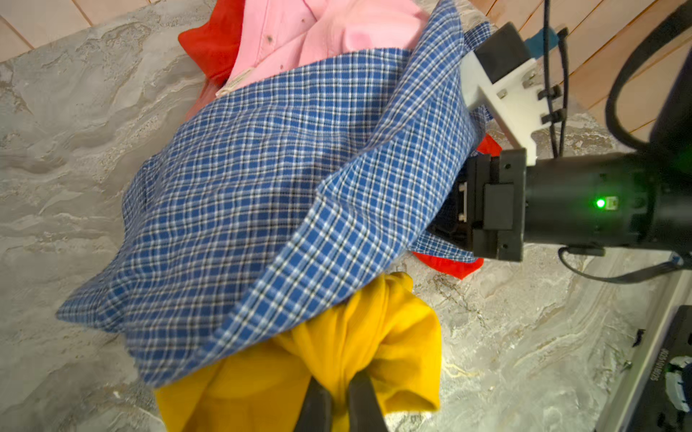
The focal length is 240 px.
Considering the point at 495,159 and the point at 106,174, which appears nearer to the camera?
the point at 495,159

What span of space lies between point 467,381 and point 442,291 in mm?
85

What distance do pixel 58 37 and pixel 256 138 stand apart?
0.39 m

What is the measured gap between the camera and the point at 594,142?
1.238ft

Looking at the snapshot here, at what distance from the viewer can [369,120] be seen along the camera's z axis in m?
0.12

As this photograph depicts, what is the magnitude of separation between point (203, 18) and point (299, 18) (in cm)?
23.1

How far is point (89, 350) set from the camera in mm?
207

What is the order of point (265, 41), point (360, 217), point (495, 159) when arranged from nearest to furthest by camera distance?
point (360, 217) → point (495, 159) → point (265, 41)

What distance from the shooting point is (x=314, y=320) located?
0.281ft

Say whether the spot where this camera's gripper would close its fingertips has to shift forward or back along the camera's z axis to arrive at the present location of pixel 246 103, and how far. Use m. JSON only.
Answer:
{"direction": "forward", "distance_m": 0.028}

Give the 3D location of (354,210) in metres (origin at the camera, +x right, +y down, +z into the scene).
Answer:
(0.005, -0.004, 0.088)

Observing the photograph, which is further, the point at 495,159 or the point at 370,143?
the point at 495,159

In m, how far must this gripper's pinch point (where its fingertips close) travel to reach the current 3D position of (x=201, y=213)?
0.08

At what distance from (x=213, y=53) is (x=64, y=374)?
0.29 m

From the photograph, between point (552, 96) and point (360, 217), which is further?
point (552, 96)

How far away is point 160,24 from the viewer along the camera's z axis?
1.025ft

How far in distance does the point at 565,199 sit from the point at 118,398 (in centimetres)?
36.2

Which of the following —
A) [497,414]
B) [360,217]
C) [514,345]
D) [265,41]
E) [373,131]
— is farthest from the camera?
[514,345]

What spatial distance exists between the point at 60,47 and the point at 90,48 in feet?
0.10

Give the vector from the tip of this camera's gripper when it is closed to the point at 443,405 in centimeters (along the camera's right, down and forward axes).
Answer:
(10.4, 12.0, 14.5)

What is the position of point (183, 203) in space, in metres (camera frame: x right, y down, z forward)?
(-0.066, -0.007, 0.103)

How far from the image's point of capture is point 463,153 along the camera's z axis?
0.14 meters

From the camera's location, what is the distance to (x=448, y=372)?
24.8 cm

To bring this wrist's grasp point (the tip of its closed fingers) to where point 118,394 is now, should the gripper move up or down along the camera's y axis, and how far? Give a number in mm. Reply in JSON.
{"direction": "down", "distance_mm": 84}

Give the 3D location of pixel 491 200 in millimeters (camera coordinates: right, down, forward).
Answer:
(94, -12, 150)

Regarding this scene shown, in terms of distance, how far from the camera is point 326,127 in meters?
0.12

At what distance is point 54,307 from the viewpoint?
0.693 feet
